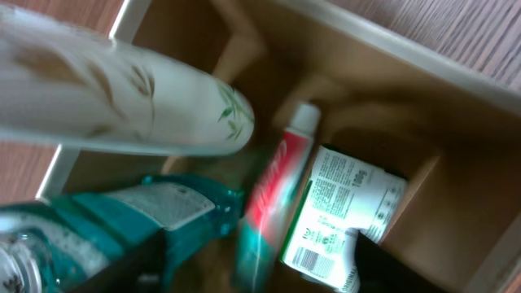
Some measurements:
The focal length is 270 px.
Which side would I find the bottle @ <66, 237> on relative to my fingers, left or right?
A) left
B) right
A) left
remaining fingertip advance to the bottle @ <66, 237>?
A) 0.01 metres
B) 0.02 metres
A) 0.01 metres
